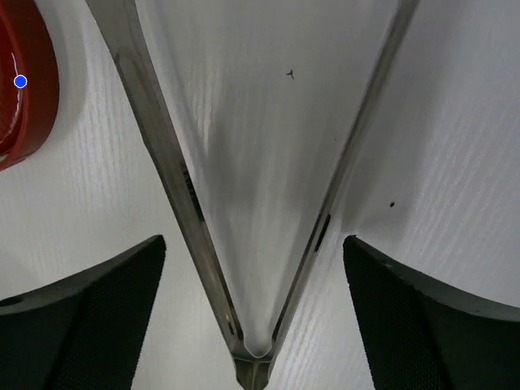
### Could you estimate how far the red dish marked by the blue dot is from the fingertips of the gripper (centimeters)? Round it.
12

